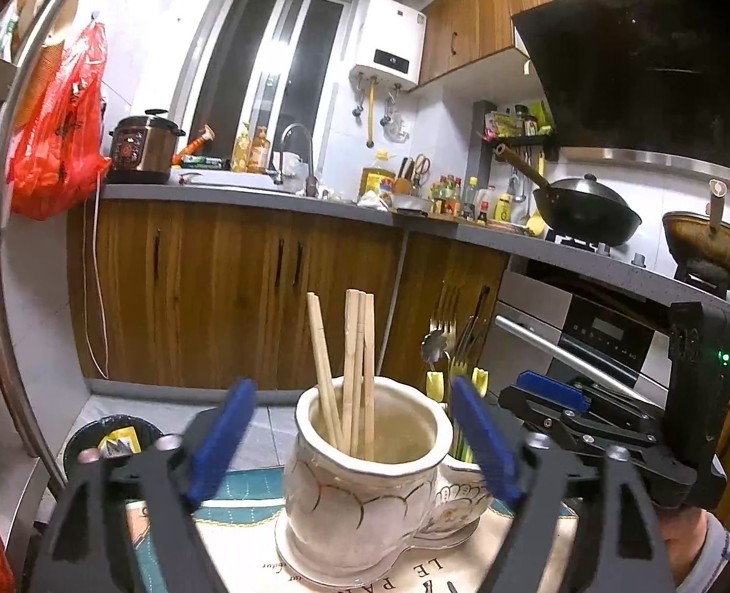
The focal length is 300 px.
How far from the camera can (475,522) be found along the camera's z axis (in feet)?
0.684

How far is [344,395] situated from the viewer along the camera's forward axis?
0.591ft

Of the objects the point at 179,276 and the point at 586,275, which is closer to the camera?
the point at 586,275

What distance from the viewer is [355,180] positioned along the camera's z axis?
58.72 inches

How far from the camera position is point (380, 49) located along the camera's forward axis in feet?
3.887

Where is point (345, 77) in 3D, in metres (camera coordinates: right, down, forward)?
(-0.087, -1.180, 1.330)

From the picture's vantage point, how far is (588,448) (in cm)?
10.2

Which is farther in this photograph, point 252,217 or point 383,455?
point 252,217

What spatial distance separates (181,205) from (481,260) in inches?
34.49

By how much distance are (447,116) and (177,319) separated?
1.530m

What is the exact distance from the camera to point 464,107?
135.0 centimetres

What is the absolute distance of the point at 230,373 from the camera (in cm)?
99.8

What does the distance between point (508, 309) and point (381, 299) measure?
1.818 ft

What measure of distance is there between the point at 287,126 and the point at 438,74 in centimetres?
85.3

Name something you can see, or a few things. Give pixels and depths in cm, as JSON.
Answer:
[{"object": "chopsticks", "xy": [354, 370], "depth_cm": 18.4}, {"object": "white cup", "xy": [359, 498], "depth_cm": 12.3}]

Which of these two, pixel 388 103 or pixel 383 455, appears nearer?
pixel 383 455

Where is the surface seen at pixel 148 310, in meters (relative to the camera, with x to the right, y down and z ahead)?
(-0.710, 0.043, 0.816)

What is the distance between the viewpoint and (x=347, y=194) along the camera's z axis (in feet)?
4.897
